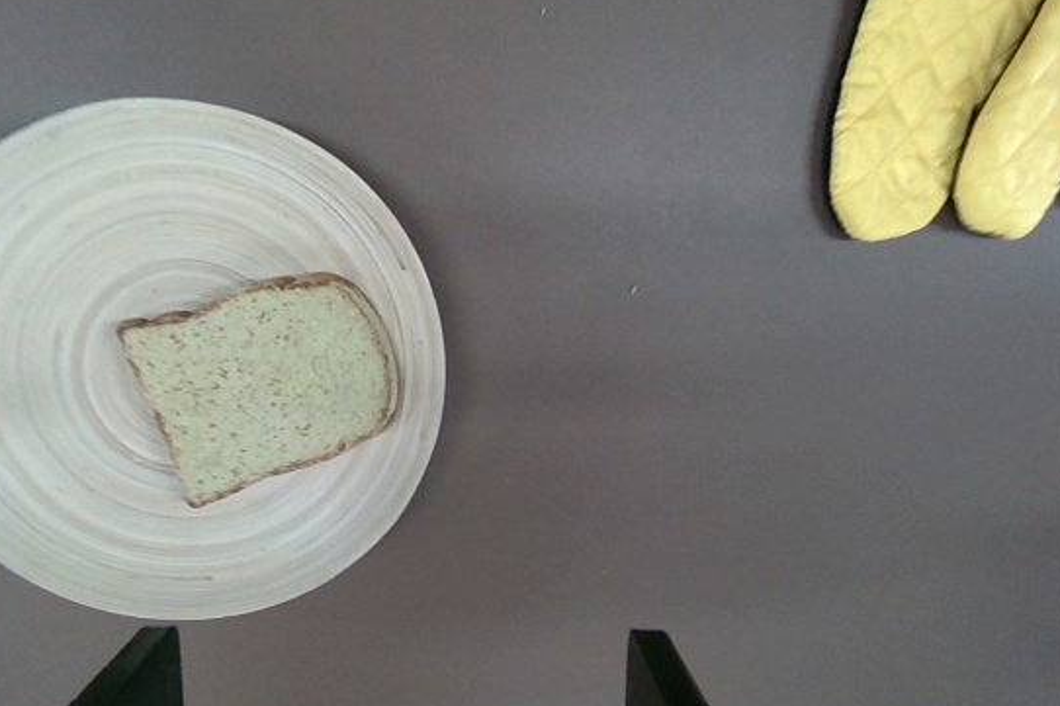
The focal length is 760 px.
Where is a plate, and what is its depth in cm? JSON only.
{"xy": [126, 208], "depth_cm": 41.9}
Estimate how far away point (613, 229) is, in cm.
49.0
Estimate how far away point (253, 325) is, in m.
0.437
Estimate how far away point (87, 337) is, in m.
0.438
